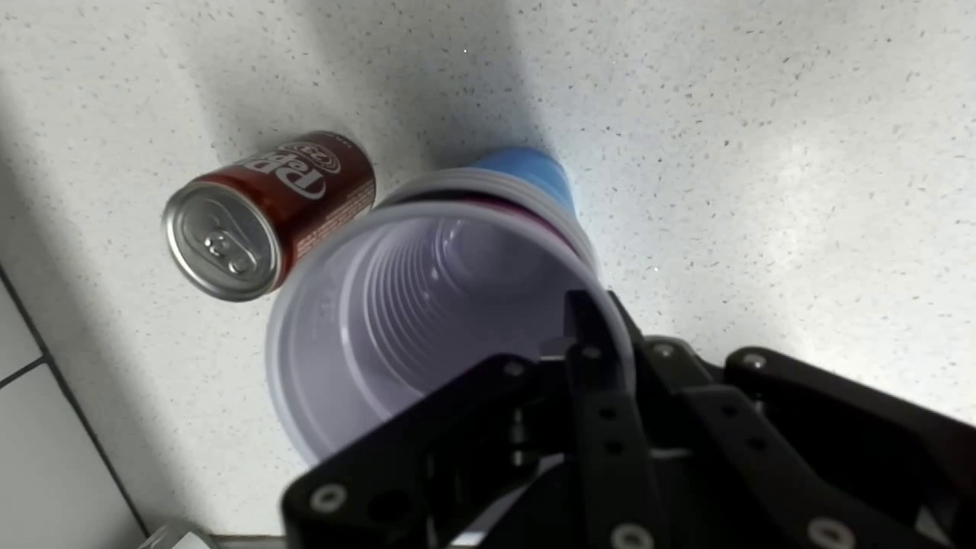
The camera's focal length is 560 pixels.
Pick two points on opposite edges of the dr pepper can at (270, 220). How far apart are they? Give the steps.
Real span ≈ 11.1 cm
Edge pixels: (174, 258), (375, 179)
Span in the image = sqrt((375 - 174)^2 + (258 - 179)^2) = 216 px
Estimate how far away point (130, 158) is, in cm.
35.7
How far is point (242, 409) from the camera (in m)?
0.43
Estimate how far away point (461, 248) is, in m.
0.25
